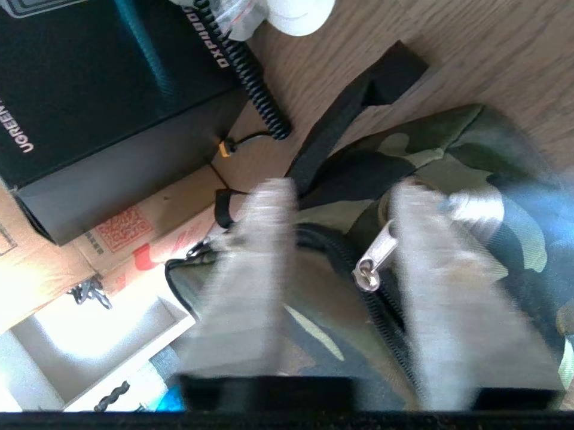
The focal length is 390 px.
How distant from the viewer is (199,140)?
18.90 inches

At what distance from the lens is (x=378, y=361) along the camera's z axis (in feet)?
0.545

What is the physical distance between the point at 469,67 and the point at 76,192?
0.360m

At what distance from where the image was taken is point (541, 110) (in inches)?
8.90

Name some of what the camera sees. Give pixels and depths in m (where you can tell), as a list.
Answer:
- black zipper track (367, 310): 0.163 m
- camouflage bag (451, 197)

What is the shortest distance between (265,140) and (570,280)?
1.146 ft

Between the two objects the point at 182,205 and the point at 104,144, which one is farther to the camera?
the point at 182,205

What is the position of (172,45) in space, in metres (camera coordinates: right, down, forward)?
(-0.108, -0.162, 0.371)

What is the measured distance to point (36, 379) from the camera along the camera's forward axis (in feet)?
2.804

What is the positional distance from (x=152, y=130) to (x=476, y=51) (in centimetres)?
27.5

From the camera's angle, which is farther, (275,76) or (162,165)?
(162,165)

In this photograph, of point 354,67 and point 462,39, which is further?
point 354,67

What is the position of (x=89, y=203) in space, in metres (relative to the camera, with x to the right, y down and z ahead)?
(-0.217, -0.012, 0.435)

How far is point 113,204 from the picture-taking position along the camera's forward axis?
1.643 feet

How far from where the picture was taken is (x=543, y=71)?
21.5cm

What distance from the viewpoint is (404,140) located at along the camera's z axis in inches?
9.82

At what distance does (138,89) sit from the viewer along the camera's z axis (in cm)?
35.4

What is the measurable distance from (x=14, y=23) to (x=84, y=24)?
0.166 ft
